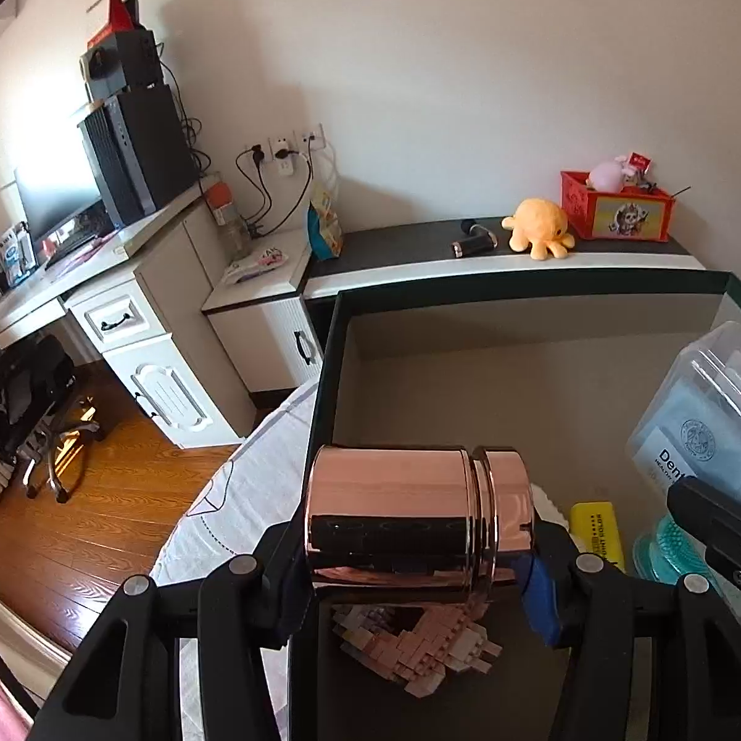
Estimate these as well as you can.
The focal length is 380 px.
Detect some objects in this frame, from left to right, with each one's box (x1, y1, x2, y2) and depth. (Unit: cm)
white cabinet: [104, 334, 241, 448], 86.0 cm
white cabinet: [209, 297, 321, 392], 101.7 cm
orange octopus plush: [502, 198, 574, 260], 87.0 cm
red toy box: [561, 171, 675, 241], 89.6 cm
yellow small box: [569, 502, 626, 573], 14.4 cm

